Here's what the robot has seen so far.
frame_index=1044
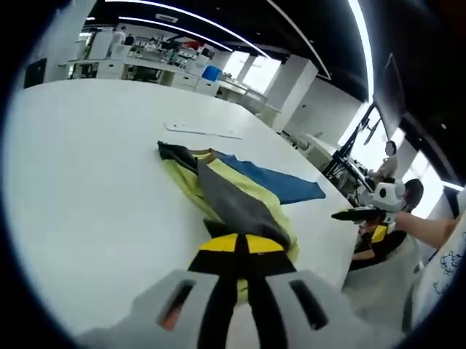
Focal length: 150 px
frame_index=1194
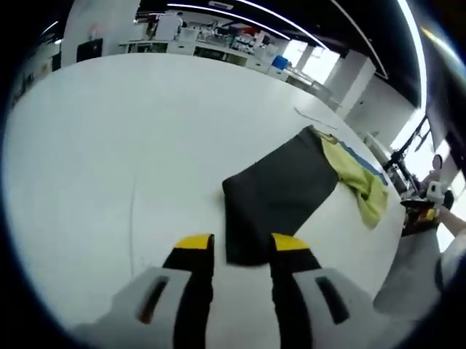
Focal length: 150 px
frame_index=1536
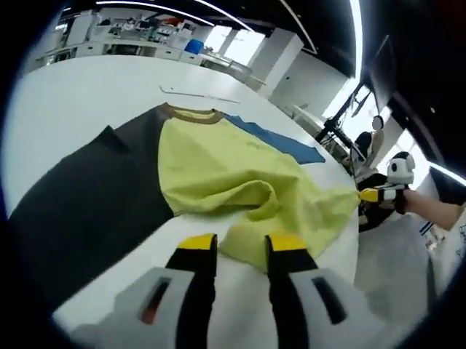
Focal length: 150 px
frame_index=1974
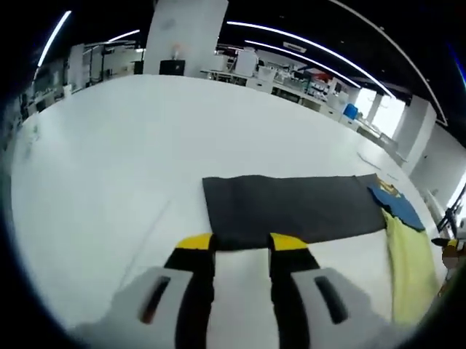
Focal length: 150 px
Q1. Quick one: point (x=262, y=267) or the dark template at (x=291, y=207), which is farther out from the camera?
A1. The dark template at (x=291, y=207).

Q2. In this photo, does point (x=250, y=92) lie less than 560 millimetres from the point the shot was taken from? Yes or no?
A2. No.

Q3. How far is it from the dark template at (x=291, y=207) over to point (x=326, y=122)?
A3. 722 millimetres.

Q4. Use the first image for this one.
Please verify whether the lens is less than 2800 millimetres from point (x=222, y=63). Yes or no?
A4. No.

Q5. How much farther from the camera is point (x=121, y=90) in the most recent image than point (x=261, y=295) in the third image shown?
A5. 357 millimetres.

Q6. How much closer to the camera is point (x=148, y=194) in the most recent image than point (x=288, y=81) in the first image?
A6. 3659 millimetres.

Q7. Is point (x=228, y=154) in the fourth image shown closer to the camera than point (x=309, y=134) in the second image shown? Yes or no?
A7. Yes.

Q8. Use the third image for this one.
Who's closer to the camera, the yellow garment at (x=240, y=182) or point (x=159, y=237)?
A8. Point (x=159, y=237).

